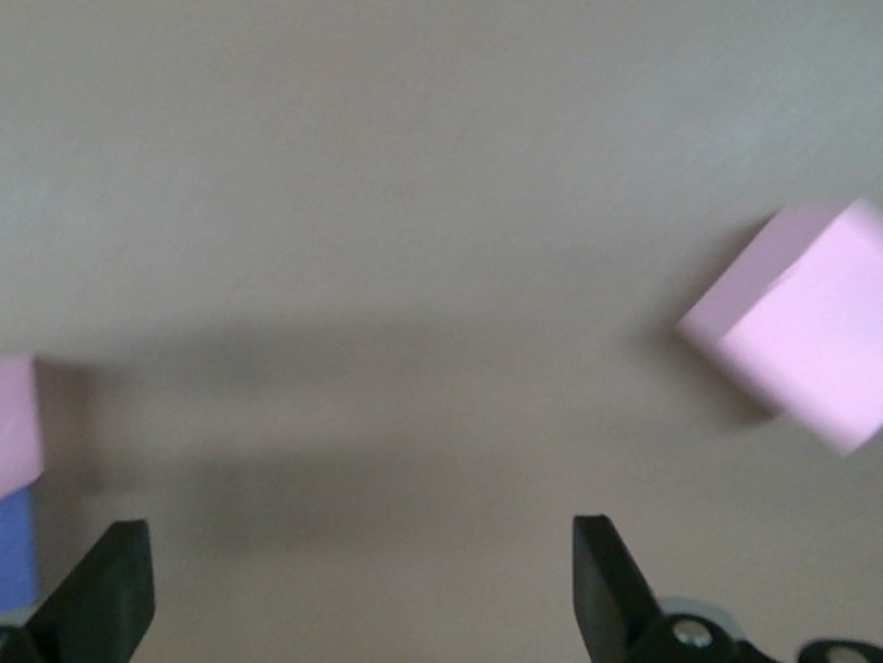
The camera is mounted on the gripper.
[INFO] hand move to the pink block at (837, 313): 157 millimetres to the right; 34 millimetres up; 82 millimetres forward
